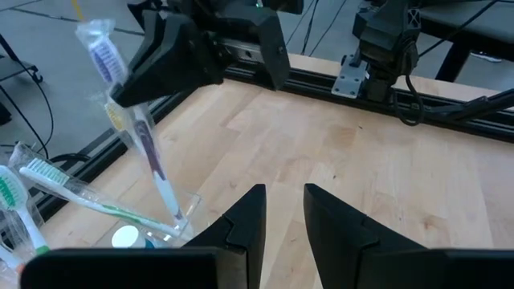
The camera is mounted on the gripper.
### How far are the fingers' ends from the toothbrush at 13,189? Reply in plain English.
Right now, the toothbrush at 13,189 is 8 inches from the gripper tips.

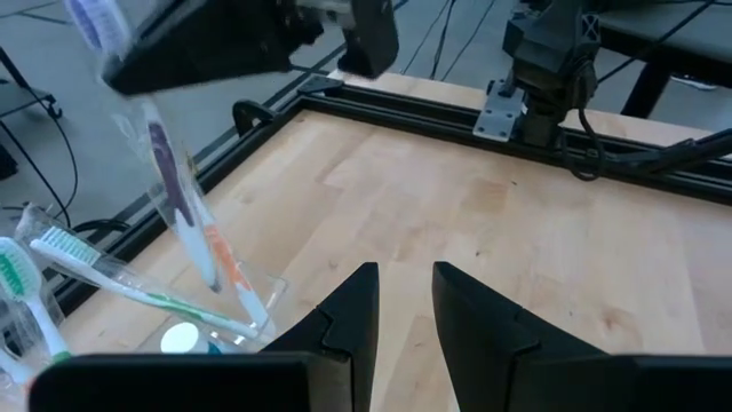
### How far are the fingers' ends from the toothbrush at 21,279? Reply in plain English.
Right now, the toothbrush at 21,279 is 8 inches from the gripper tips.

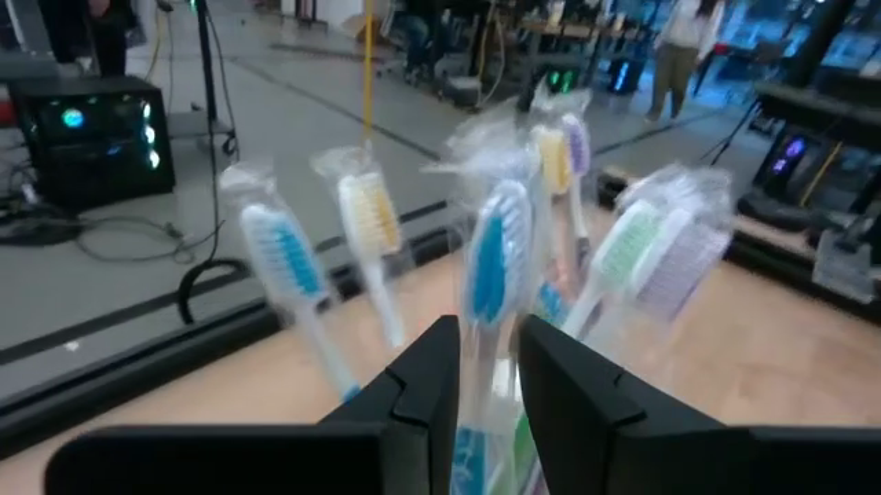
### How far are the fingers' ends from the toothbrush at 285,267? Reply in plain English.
Right now, the toothbrush at 285,267 is 2 inches from the gripper tips.

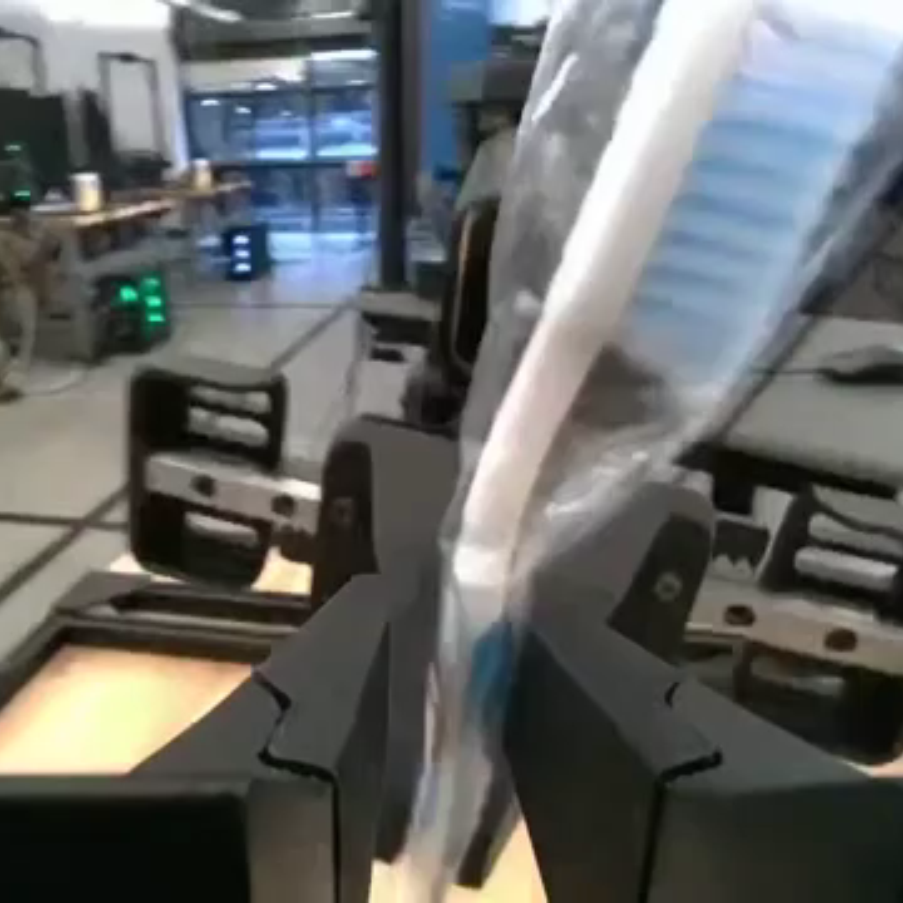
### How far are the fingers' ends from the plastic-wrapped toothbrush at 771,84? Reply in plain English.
Right now, the plastic-wrapped toothbrush at 771,84 is 3 inches from the gripper tips.

